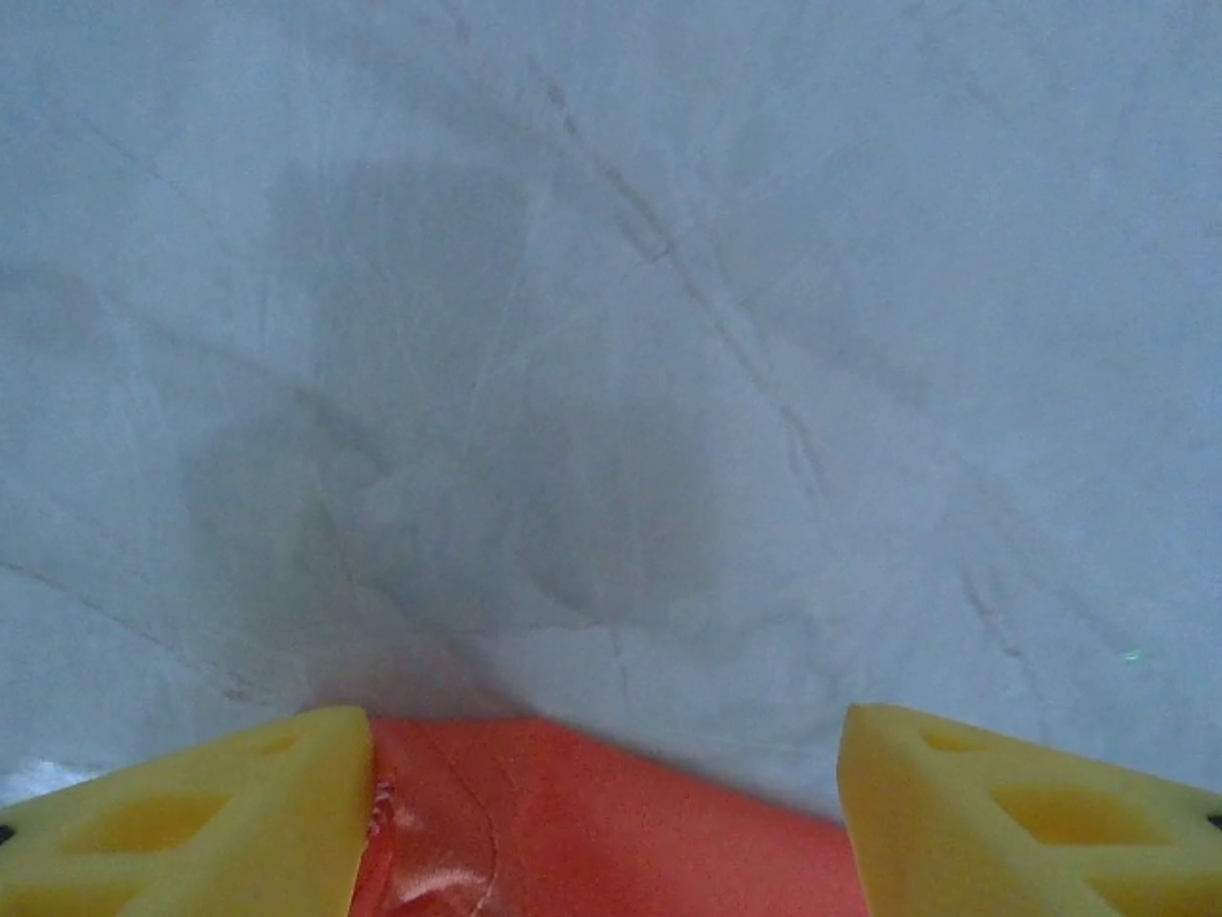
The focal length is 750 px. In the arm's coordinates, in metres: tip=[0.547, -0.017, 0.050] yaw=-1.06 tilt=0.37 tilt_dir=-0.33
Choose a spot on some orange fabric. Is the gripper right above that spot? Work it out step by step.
Orange fabric: at (510, 816)
Where the gripper would land: (564, 662)
Error right in the picture: about -0.009 m
Error up in the picture: about -0.019 m
Picture right, in the arm's axes = (cos(yaw), sin(yaw)) = (cos(-1.06), sin(-1.06)) = (0.489, -0.872)
Picture up, in the arm's axes = (-sin(yaw), cos(yaw)) = (0.872, 0.489)
Move = error right * picture right + error up * picture up = -0.009 * (0.489, -0.872) + (-0.019) * (0.872, 0.489) = (-0.021, -0.001) m
Target = tip + move = (0.547, -0.017) + (-0.021, -0.001) = (0.526, -0.018) m
Distance to move = sqrt((-0.021)^2 + (-0.001)^2) = 0.021 m
Lined up (within 0.02 m)? 0.021 >= 0.02, so no
